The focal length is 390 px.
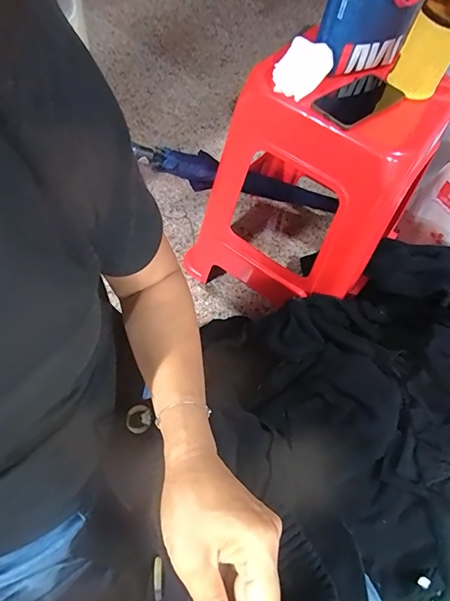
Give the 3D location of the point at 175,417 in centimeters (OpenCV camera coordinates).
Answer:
(-3.9, 9.2, 30.9)

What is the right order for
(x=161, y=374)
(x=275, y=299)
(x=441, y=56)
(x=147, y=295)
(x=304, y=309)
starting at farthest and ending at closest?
1. (x=275, y=299)
2. (x=304, y=309)
3. (x=441, y=56)
4. (x=147, y=295)
5. (x=161, y=374)

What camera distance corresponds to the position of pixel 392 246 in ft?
2.485

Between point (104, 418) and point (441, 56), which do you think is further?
point (441, 56)

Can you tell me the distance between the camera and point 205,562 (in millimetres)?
253

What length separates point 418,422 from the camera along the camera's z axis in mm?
613

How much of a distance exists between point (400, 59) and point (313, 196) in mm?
380

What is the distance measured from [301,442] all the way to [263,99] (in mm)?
566

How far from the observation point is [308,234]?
3.596 ft

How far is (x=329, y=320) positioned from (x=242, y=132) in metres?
0.381

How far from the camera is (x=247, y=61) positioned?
56.18 inches

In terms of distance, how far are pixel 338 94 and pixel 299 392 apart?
51.6 cm

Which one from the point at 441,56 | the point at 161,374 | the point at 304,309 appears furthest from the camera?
the point at 304,309

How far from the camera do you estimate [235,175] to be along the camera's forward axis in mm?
759

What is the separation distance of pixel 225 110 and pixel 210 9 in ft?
1.812

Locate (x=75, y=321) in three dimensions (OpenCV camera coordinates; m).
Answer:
(-0.109, 0.016, 0.287)

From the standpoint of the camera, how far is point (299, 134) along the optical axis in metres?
0.620

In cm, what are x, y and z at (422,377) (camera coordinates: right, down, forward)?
(31.9, 12.3, 63.4)

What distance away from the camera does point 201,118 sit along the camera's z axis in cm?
126.5

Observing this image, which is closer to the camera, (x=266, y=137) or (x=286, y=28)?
(x=266, y=137)

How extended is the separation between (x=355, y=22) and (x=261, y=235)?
0.585 m

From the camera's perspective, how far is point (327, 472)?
64.5 cm

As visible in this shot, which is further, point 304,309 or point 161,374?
point 304,309
